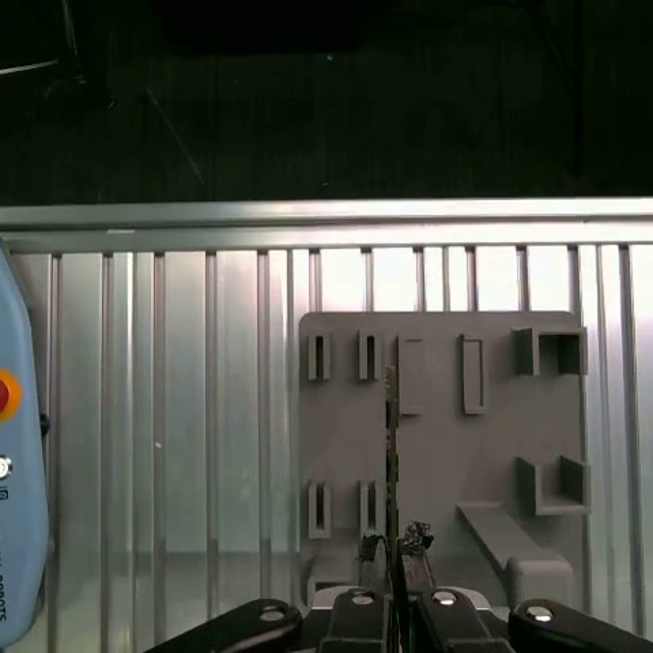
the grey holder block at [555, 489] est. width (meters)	0.047
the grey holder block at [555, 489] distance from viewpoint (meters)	0.391
